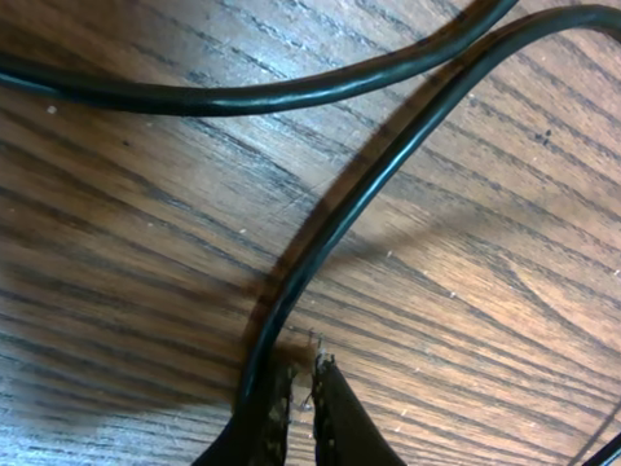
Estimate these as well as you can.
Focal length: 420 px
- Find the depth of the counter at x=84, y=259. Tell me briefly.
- Around 2.9 inches.
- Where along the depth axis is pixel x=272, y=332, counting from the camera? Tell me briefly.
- 3.5 inches or so.
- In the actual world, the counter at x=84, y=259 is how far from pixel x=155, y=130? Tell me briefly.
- 1.0 inches or so.
